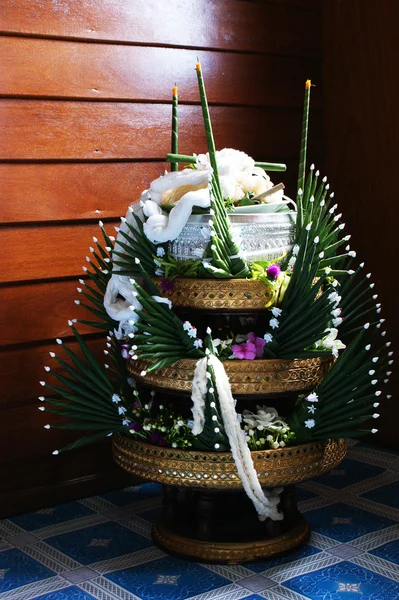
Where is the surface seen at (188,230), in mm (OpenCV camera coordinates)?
(-30, -189, 2338)

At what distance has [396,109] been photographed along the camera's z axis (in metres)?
3.23

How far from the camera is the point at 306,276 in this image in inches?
90.2

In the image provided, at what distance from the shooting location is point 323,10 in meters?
3.50

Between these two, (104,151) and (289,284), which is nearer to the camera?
(289,284)

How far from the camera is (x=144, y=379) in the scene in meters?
2.43

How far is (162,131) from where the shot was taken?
307 cm

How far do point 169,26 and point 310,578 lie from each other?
191cm

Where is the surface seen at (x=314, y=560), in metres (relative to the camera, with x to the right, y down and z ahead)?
(0.33, 0.74, 2.44)

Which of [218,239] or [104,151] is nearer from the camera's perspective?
[218,239]

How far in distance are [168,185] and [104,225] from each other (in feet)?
2.01

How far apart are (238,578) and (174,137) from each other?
1.26m

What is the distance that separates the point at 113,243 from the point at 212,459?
3.03 feet

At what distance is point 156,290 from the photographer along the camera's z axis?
92.8 inches

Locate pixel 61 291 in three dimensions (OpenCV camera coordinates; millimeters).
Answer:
(-465, -29, 2896)

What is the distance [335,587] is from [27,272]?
136cm

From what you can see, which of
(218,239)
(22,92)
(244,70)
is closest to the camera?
(218,239)

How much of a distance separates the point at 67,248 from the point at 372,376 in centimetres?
109

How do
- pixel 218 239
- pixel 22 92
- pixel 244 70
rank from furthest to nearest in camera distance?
1. pixel 244 70
2. pixel 22 92
3. pixel 218 239

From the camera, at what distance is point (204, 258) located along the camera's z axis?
2320mm

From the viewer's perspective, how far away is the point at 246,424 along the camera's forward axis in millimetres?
2355

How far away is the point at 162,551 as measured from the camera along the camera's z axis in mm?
2531

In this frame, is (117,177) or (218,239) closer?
(218,239)
